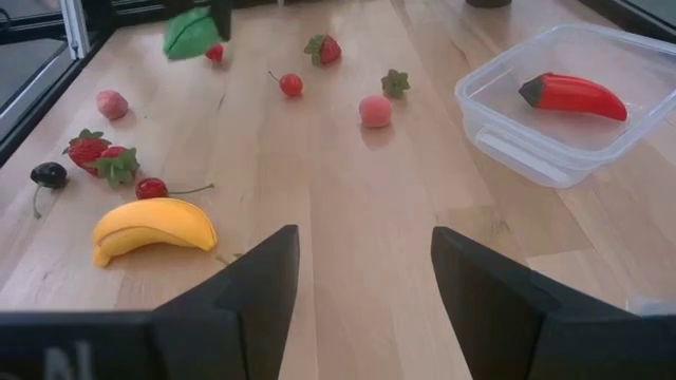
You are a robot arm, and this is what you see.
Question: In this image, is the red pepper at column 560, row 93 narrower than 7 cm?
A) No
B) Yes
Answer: B

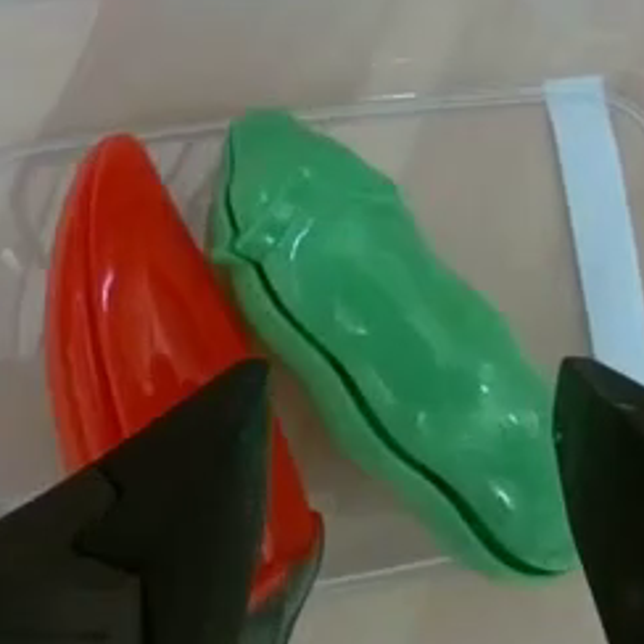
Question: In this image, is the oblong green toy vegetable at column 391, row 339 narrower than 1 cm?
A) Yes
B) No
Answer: B

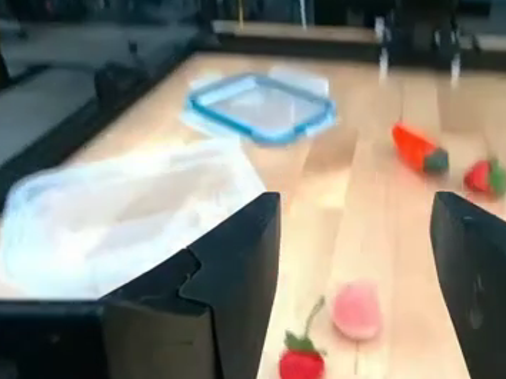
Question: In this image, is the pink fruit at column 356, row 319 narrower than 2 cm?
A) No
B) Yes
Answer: A

